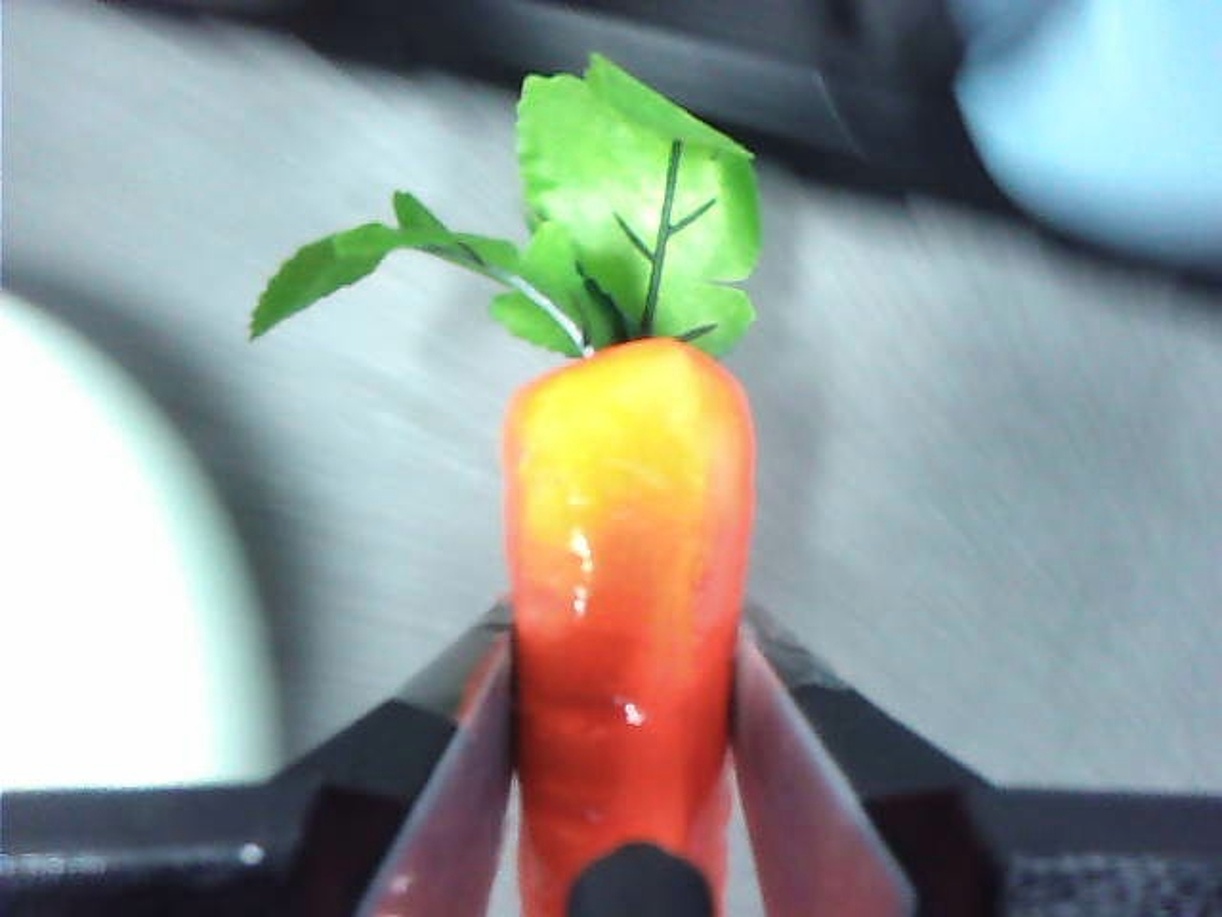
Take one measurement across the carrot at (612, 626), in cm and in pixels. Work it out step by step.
Real span ≈ 2.9 cm
Edge pixels: (516, 629), (738, 624)
Span in pixels = √((738 - 516)² + (629 - 624)²) = 222 px
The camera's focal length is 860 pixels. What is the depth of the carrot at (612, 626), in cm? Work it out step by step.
Distance = focal length · real span / span in pixels = 860 · 2.9 / 222 = 11.2 cm
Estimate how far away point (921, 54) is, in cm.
16.8
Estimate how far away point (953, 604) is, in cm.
16.9
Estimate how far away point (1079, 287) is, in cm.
18.4
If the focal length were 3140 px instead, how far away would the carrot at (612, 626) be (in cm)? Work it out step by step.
Distance = focal length · real span / span in pixels = 3140 · 2.9 / 222 = 41.0 cm
